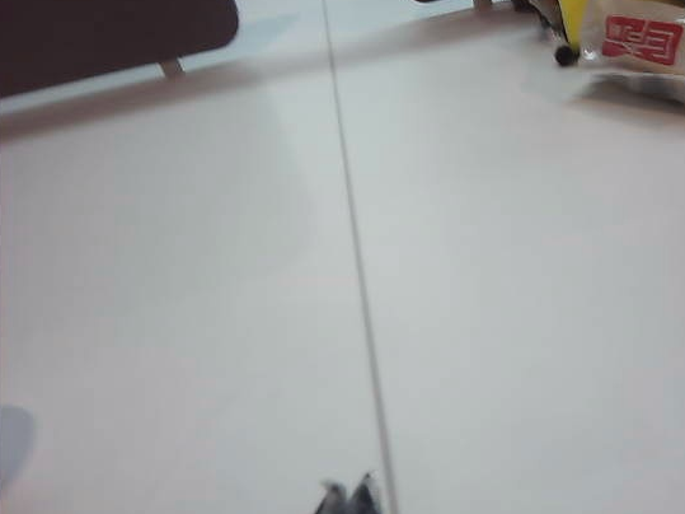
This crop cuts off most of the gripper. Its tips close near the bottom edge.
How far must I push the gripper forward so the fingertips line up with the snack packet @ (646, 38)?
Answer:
about 38.0 cm
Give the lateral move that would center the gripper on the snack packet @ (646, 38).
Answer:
right 17.2 cm
